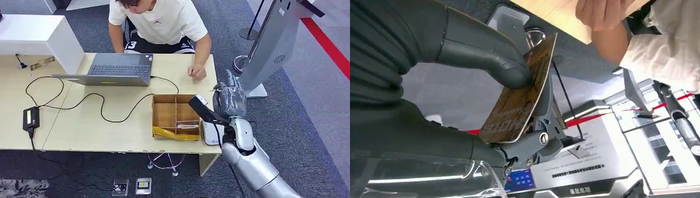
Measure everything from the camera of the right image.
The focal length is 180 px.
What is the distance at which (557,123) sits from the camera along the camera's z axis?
116.1cm

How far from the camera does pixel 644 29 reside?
2.600ft

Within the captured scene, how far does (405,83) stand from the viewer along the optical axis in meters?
1.791

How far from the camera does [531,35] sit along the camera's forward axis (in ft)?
5.696
